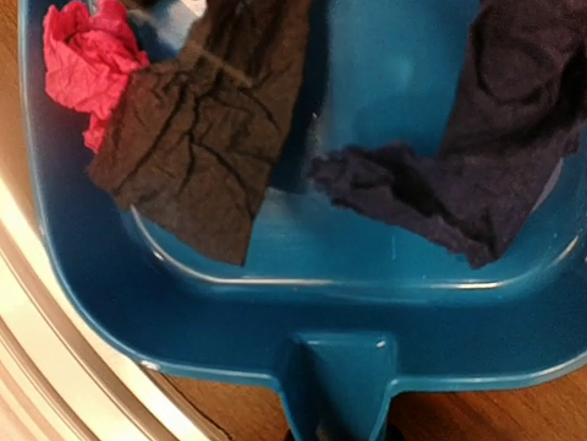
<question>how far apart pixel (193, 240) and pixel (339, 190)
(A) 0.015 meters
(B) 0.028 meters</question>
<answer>B</answer>
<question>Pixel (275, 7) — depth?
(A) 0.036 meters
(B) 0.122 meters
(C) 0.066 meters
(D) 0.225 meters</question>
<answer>C</answer>
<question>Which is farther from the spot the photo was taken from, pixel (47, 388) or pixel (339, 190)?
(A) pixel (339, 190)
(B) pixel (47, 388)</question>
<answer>B</answer>
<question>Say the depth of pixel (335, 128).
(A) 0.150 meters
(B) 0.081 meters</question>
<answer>B</answer>
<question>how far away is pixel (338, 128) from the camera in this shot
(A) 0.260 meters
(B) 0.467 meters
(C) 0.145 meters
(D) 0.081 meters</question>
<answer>D</answer>
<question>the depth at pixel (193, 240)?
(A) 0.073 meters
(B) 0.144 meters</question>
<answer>A</answer>
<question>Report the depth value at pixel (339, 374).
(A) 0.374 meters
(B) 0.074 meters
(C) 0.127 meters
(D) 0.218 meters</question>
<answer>B</answer>
